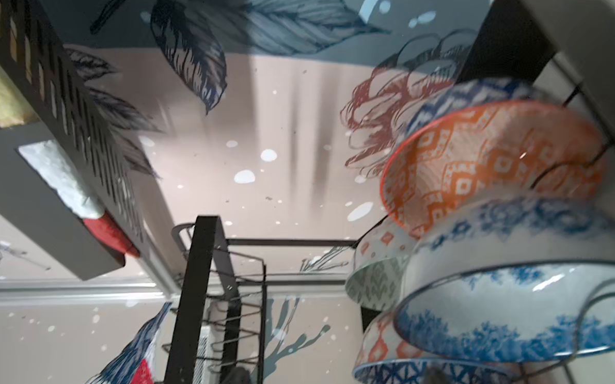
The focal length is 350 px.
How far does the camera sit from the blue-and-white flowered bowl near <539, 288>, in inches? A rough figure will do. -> Approximately 8 inches.
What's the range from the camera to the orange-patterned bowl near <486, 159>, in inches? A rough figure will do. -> Roughly 9 inches from the viewpoint.
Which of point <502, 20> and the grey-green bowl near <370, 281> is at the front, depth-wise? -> Closer: point <502, 20>
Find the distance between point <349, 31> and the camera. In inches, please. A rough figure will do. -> That's 13 inches.
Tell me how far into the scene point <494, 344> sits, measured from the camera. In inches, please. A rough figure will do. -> Its depth is about 8 inches.
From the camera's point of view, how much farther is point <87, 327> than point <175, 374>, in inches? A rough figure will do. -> Close to 21 inches.
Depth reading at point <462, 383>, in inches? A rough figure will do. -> Point <462, 383> sits about 10 inches away.
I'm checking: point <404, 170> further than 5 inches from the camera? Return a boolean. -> true
